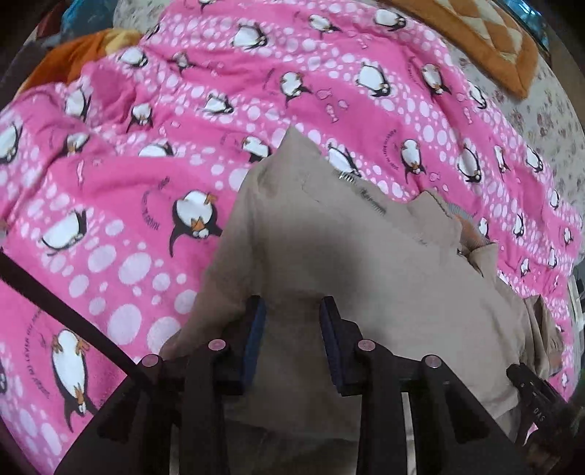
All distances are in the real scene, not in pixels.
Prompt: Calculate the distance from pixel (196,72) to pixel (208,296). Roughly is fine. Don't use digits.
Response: thirty-three centimetres

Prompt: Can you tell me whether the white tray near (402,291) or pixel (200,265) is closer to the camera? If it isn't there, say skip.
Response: skip

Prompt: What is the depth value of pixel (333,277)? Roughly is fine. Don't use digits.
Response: twelve centimetres

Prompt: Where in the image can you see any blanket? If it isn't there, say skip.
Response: (146,145)

